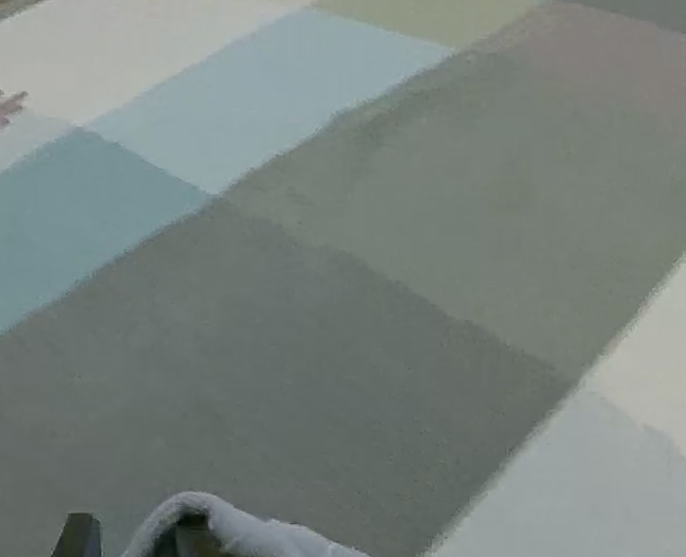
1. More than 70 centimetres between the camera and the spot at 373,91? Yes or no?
No
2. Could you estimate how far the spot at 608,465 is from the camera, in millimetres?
258 millimetres
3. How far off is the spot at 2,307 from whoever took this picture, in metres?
0.384 metres
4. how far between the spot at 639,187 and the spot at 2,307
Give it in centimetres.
33.6 centimetres
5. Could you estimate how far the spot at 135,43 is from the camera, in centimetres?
67.9 centimetres
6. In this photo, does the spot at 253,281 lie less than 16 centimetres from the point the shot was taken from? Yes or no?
No
